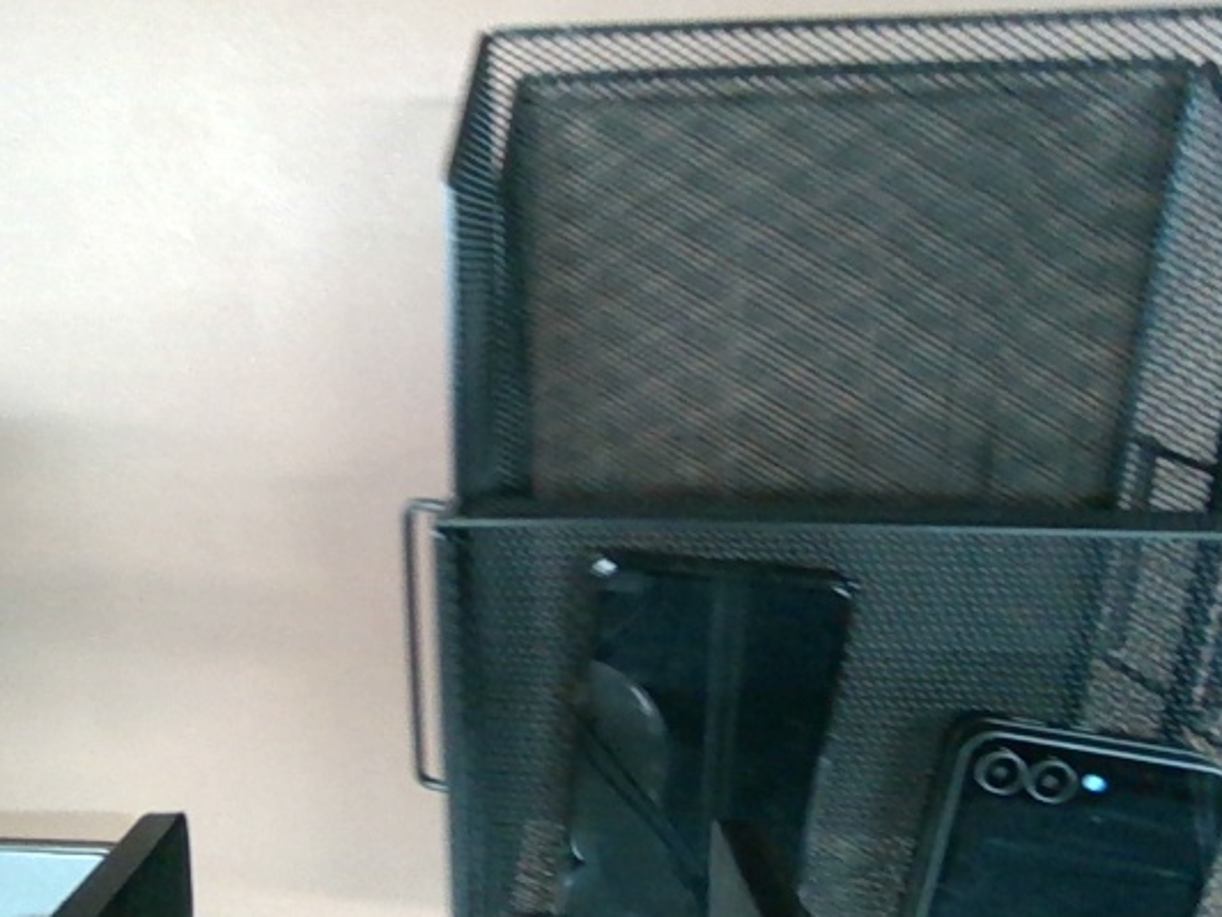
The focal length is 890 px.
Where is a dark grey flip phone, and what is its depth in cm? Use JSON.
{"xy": [1073, 862], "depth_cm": 24.3}
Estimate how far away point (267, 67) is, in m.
0.35
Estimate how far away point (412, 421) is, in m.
0.38
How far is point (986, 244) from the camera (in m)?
0.33
